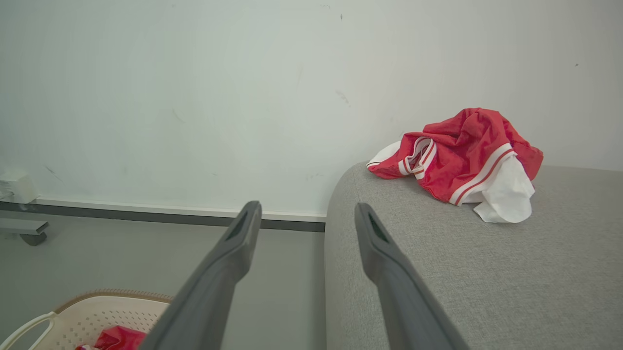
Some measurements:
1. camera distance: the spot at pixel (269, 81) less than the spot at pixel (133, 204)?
yep
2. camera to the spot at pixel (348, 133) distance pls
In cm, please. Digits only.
61.8
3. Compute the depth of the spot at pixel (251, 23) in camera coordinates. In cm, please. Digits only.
49.7
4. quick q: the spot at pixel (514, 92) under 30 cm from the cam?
nope
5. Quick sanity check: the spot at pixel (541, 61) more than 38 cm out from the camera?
yep
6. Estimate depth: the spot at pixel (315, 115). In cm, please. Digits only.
59.6
